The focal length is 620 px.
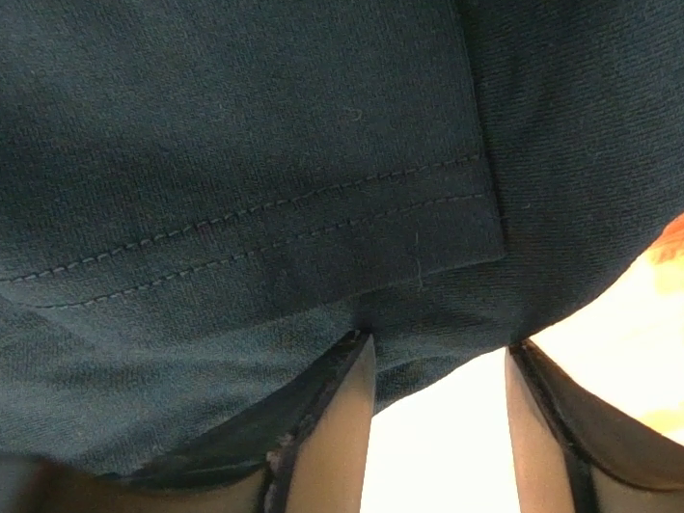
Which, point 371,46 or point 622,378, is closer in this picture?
point 371,46

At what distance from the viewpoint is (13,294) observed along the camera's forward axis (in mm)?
118

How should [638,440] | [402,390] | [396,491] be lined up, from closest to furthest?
[638,440]
[402,390]
[396,491]

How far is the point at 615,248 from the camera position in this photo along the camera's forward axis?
10.9 cm

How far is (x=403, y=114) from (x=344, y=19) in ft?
0.062

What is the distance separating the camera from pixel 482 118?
10.9cm

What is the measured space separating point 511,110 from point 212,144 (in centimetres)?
5.2

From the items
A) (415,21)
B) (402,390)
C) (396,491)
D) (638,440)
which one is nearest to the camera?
(638,440)

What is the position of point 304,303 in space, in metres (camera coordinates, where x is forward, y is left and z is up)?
(0.125, 0.007, -0.009)

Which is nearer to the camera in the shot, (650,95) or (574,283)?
(650,95)

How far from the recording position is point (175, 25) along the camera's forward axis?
101mm

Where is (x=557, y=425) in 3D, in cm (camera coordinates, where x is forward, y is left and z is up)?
(8.4, -3.0, -2.4)

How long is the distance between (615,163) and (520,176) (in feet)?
0.061

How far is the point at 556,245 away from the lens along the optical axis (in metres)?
0.116

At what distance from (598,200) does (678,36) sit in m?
0.030

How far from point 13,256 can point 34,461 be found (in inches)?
3.32

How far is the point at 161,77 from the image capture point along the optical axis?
10.6 cm

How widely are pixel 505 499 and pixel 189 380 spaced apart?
129 mm

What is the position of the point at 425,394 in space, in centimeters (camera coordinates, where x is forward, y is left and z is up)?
(17.7, -2.5, -4.0)

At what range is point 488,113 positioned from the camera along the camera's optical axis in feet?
0.355

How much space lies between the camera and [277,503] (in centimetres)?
6.8

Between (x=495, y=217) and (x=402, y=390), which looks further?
(x=402, y=390)

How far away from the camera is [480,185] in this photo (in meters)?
0.116
